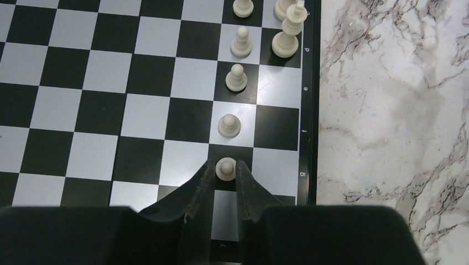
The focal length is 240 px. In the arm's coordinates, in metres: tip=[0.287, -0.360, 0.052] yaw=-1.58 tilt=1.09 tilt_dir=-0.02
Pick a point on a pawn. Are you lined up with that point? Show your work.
Pawn: pixel (225, 169)
Where the gripper would land if it went straight down: (225, 167)
Gap right in the image ≈ -0.001 m
Gap up in the image ≈ -0.002 m
Image right, in the arm's axes = (cos(yaw), sin(yaw)) = (cos(-1.58), sin(-1.58)) = (-0.009, -1.000)
Image up, in the arm's axes = (-sin(yaw), cos(yaw)) = (1.000, -0.009)
Move = gap right × image right + gap up × image up = -0.001 × (-0.009, -1.000) + (-0.002) × (1.000, -0.009) = (-0.002, 0.001) m
New position = tip + move = (0.287, -0.360) + (-0.002, 0.001) = (0.285, -0.359) m
Distance to move = √((-0.002)² + 0.001²) = 0.002 m
Lined up (within 0.02 m)? 0.002 < 0.02, so yes
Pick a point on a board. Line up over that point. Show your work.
Board: pixel (137, 83)
Where the gripper would land if it went straight down: (225, 167)
Gap right in the image ≈ -0.066 m
Gap up in the image ≈ 0.061 m
Image right, in the arm's axes = (cos(yaw), sin(yaw)) = (cos(-1.58), sin(-1.58)) = (-0.009, -1.000)
Image up, in the arm's axes = (-sin(yaw), cos(yaw)) = (1.000, -0.009)
Move = gap right × image right + gap up × image up = -0.066 × (-0.009, -1.000) + 0.061 × (1.000, -0.009) = (0.062, 0.065) m
New position = tip + move = (0.287, -0.360) + (0.062, 0.065) = (0.349, -0.295) m
Distance to move = √(0.062² + 0.065²) = 0.090 m
Lined up before moving (within 0.02 m)? 0.090 ≥ 0.02, so no
